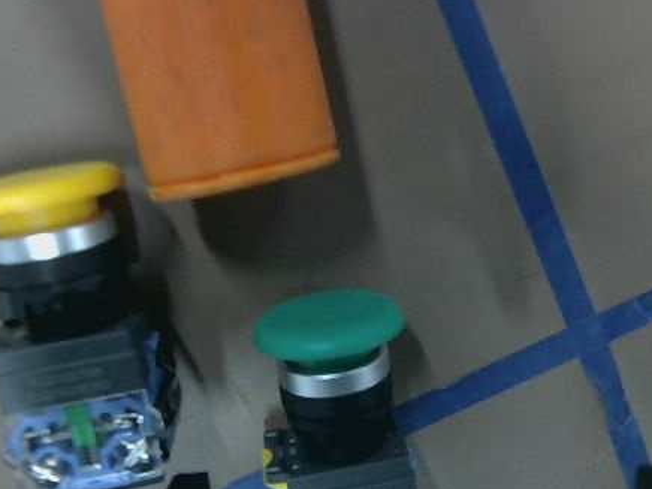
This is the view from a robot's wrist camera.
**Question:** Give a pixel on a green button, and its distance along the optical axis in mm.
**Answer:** (335, 391), 172 mm

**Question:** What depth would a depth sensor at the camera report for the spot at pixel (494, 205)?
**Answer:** It's roughly 199 mm from the lens.

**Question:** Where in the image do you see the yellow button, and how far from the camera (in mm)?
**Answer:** (54, 308), 164 mm

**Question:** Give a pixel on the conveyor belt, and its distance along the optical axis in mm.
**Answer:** I can't see the conveyor belt here.

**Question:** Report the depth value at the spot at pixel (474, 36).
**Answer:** About 191 mm from the camera.

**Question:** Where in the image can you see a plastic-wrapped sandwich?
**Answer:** There isn't a plastic-wrapped sandwich in this view.

